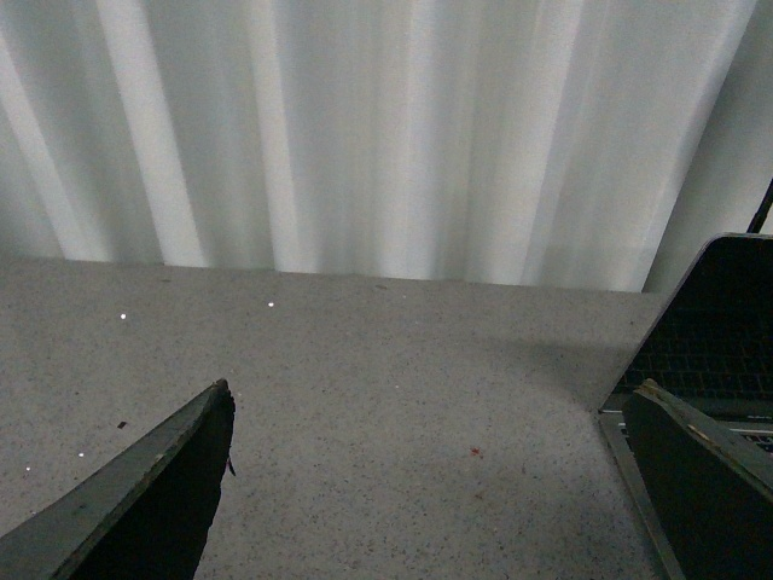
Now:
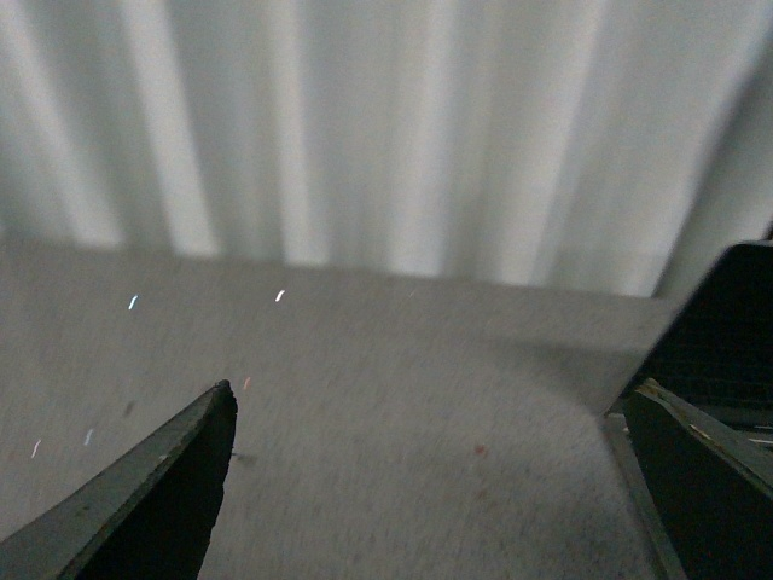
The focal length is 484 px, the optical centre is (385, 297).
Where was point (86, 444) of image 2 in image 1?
hidden
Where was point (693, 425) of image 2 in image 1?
on the gripper
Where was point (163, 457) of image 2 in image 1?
on the gripper
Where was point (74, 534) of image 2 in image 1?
on the gripper
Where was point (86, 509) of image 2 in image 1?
on the gripper
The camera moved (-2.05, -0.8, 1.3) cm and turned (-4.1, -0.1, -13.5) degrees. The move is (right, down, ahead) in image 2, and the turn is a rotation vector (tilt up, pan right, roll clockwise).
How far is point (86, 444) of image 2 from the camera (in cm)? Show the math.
In image 1: hidden, so can't triangulate
Estimated depth ≈ 33.7 cm
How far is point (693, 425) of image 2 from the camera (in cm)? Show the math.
In image 1: it moves with the camera, so can't triangulate
Estimated depth ≈ 8.4 cm
